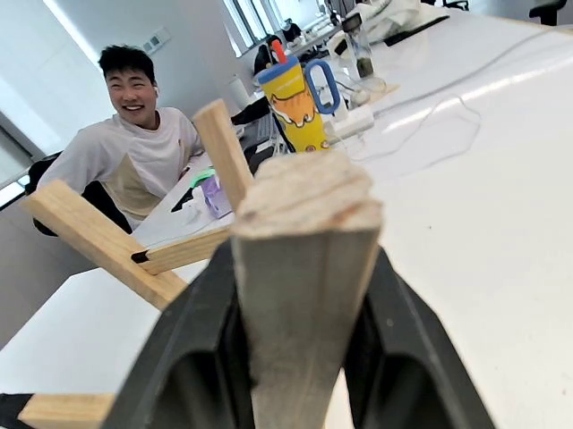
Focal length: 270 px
In camera coordinates, the spot at (234, 312) has a depth of 5.8 cm.
Going straight from the spot at (491, 261) to the spot at (66, 174) covers 119.1 cm.
In camera coordinates, the spot at (66, 174) has a depth of 93.2 cm.
The spot at (234, 312) and the spot at (295, 105) are 52.8 cm apart.
The camera's distance to the spot at (491, 261) comes out to 26.0 cm.
